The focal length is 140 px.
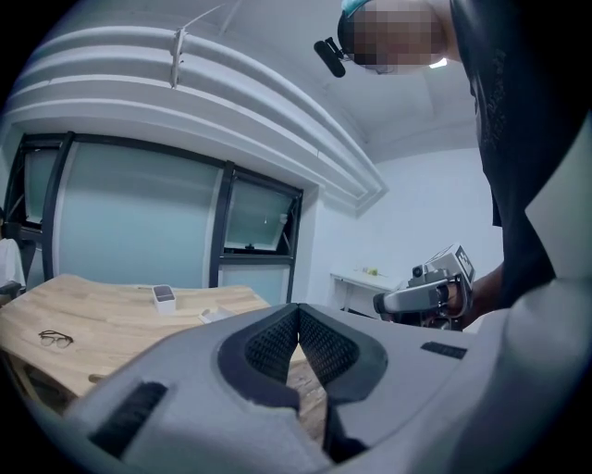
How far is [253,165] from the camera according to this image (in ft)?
3.934

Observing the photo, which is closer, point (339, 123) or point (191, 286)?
point (191, 286)

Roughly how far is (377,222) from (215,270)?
2.125 m

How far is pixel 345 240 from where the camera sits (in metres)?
1.941

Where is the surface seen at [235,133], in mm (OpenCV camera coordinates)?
(-484, -824, 928)

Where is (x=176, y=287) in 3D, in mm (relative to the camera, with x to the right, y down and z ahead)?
(-1058, 463, 973)

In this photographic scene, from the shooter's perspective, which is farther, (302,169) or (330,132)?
(302,169)

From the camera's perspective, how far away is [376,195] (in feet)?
6.291

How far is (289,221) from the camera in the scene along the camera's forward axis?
1.781m

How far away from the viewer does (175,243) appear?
3.197 ft

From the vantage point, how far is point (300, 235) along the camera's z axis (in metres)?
1.641

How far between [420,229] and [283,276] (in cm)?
185.3

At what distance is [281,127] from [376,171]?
43.94 inches

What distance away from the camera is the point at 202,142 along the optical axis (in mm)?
827

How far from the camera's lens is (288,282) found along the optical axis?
1693 millimetres

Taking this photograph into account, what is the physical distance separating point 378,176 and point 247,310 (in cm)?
186.4

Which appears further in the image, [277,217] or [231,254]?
[277,217]

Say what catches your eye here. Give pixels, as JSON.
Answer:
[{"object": "small white box", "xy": [164, 294]}]
